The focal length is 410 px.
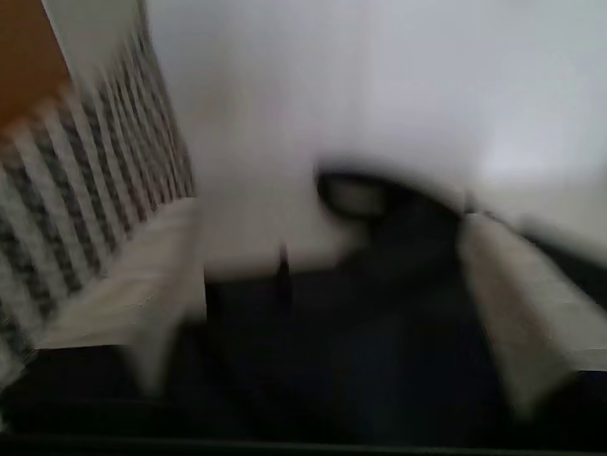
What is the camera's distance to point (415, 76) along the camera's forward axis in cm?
42.0

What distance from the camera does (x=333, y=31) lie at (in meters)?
0.41

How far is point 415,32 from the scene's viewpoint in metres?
0.41

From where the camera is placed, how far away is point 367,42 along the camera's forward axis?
0.41m

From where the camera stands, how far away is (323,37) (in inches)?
16.03
